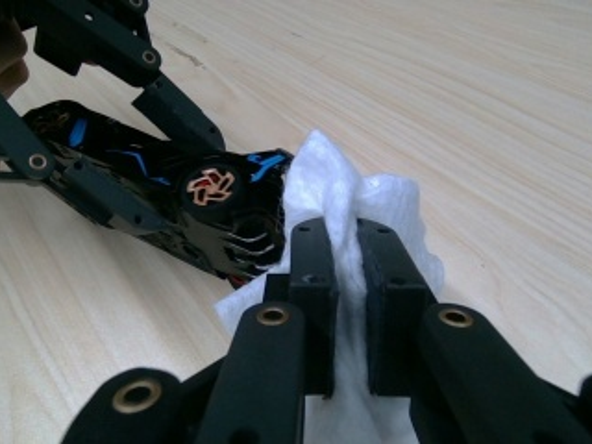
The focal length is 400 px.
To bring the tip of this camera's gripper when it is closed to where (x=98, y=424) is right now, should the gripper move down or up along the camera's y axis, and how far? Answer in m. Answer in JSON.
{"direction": "down", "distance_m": 0.016}

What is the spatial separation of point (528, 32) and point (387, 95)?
133mm

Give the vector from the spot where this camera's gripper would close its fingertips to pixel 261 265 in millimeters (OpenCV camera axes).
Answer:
(-22, 8, 38)

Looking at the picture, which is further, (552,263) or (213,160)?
(552,263)

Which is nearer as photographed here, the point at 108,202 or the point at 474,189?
the point at 108,202

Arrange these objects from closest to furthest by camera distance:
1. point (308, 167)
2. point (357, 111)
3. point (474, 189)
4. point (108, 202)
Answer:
point (308, 167) < point (108, 202) < point (474, 189) < point (357, 111)

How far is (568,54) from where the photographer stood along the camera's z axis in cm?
27.8

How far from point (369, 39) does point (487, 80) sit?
9.9 cm

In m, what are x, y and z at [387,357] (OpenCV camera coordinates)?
(0.017, 0.026, 0.076)

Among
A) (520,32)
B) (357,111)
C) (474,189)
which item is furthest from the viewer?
(520,32)

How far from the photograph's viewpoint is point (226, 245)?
142mm

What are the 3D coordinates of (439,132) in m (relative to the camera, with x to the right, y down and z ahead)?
(0.086, -0.054, 0.241)

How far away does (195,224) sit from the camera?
0.143m

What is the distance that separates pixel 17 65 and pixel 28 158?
7.8 cm

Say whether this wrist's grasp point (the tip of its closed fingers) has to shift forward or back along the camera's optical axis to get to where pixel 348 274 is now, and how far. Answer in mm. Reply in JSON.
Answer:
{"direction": "back", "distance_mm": 20}

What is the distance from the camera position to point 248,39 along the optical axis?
337 mm

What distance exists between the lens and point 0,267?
21.0cm

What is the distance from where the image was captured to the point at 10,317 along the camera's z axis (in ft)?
0.623

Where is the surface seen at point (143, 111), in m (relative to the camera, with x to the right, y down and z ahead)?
(-0.063, -0.046, 0.166)

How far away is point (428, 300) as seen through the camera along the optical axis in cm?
7.3

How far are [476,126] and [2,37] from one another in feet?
0.786

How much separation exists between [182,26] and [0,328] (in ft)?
0.961

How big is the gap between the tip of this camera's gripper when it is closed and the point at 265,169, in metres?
0.041

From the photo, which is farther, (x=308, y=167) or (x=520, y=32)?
(x=520, y=32)

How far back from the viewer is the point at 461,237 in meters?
0.192

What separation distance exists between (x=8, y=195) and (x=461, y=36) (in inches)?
13.19

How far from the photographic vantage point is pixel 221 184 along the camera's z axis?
0.140 meters
